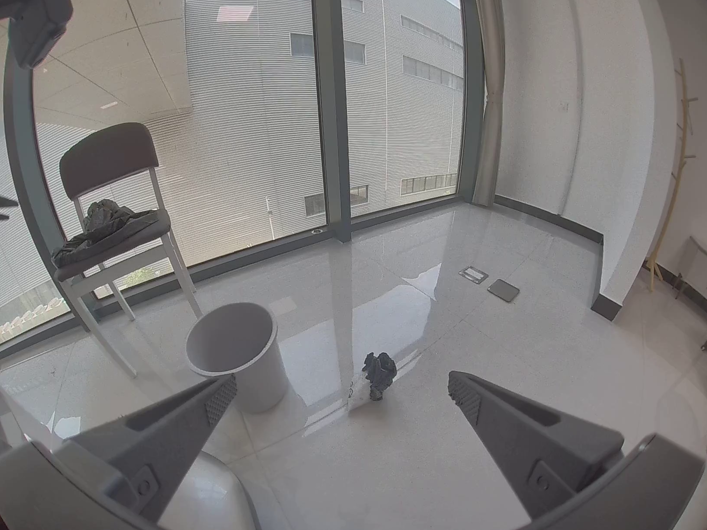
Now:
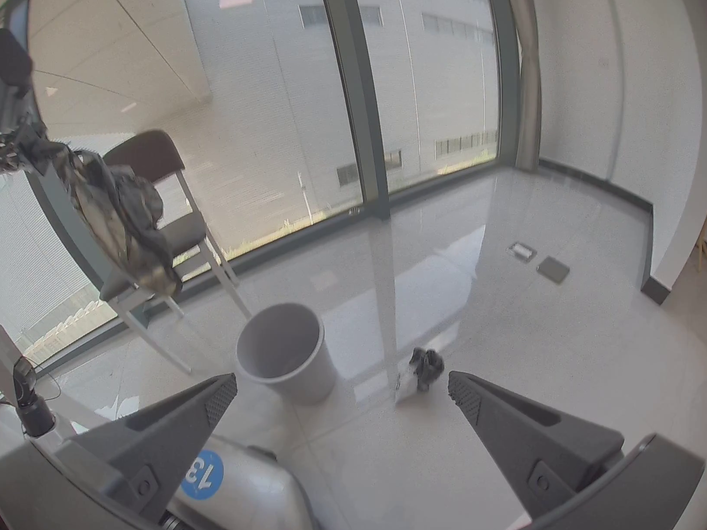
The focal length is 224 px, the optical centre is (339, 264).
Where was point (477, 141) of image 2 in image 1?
[441, 181]
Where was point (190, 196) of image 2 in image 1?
[158, 195]
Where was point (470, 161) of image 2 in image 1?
[431, 196]
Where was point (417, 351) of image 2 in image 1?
[370, 355]
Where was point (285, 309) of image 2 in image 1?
[239, 307]
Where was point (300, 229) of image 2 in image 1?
[261, 243]
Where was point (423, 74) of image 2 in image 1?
[393, 111]
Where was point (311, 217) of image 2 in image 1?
[274, 234]
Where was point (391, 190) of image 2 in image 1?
[354, 215]
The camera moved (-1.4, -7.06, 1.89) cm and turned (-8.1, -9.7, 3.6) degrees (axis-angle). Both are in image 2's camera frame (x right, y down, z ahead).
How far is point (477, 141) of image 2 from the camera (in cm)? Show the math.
In image 1: (441, 181)
Lens distortion: too large to triangulate
Estimated depth ≈ 153.9 cm
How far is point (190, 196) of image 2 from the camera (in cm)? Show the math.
In image 1: (158, 195)
Lens distortion: too large to triangulate
Estimated depth ≈ 80.3 cm
